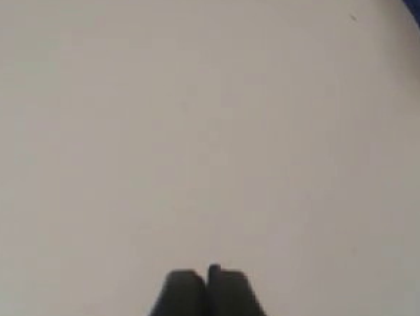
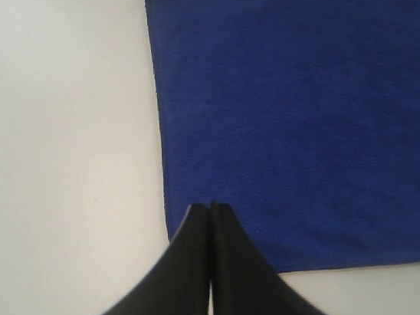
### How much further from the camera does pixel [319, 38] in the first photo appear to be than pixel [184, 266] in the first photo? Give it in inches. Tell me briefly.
It's 4.3 inches deeper.

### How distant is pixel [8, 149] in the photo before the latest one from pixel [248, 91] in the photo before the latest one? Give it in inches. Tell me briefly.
Around 4.9 inches, point to point.

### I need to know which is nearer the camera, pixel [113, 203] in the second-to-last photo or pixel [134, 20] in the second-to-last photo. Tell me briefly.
Pixel [113, 203] in the second-to-last photo sits closer.

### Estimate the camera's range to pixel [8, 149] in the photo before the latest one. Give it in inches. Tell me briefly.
13.3 inches.

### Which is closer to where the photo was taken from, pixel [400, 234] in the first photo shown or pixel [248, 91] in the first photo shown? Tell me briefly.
Pixel [400, 234] in the first photo shown is nearer.

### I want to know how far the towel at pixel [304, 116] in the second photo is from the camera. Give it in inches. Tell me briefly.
Approximately 13.4 inches.

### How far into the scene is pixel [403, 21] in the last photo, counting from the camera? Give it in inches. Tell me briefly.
I'd say 13.5 inches.

